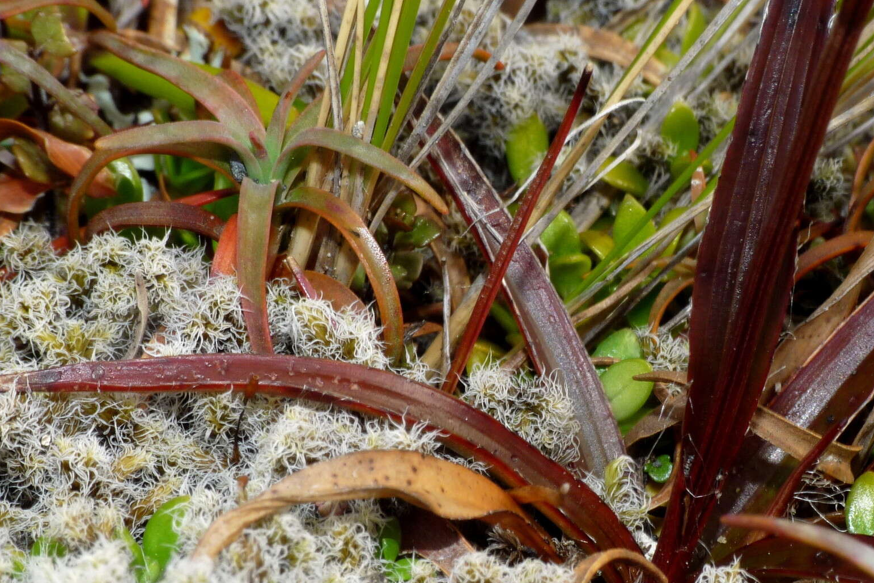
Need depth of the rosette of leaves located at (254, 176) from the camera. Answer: 16.5 cm
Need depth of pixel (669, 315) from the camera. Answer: 19.2 cm
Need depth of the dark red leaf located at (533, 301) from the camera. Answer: 17.5 cm
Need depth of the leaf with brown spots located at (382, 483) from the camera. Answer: 14.3 cm
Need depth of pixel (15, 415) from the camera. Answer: 15.2 cm
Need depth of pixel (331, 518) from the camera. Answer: 15.1 cm
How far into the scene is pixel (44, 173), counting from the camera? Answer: 18.1 cm
